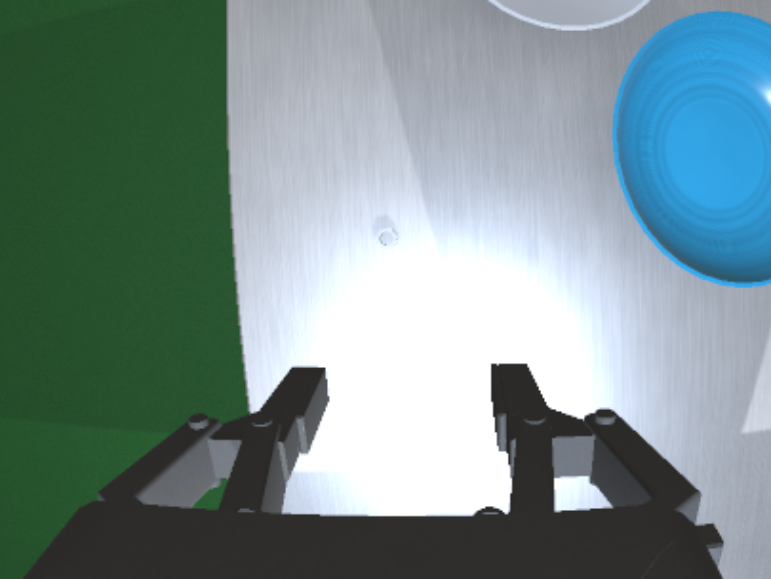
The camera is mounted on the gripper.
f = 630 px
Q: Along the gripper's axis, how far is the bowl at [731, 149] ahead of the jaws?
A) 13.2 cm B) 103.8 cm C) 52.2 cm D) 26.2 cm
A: D)
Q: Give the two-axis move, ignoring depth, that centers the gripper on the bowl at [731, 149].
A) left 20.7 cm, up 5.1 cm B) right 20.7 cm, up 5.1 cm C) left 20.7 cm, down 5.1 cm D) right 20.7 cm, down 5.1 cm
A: B)
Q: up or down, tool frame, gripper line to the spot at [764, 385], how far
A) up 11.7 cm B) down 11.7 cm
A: B)
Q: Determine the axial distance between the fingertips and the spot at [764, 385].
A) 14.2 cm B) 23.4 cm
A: B)
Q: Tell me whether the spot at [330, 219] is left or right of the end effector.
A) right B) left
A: B)
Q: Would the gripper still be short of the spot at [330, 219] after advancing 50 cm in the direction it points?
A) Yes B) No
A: B)
